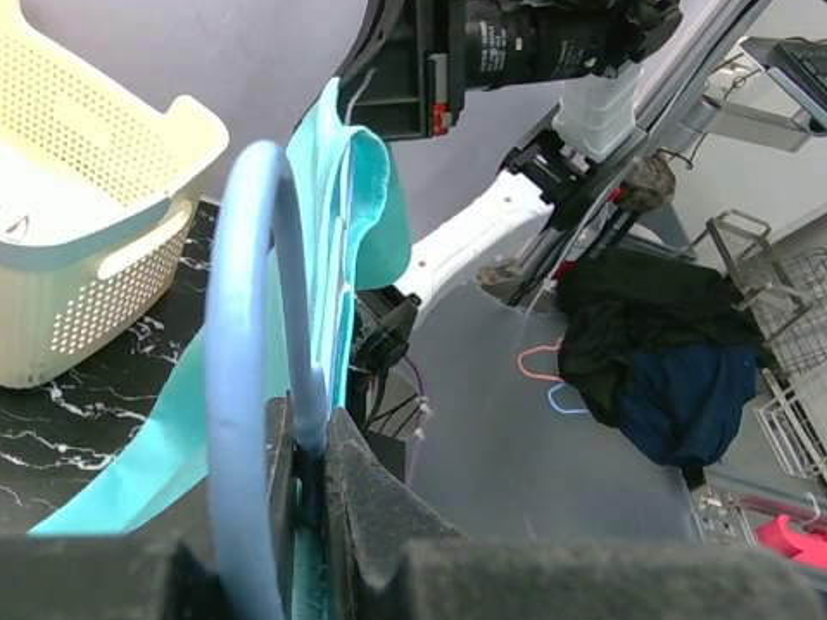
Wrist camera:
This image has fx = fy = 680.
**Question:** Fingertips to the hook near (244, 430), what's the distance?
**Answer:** 8.7cm.

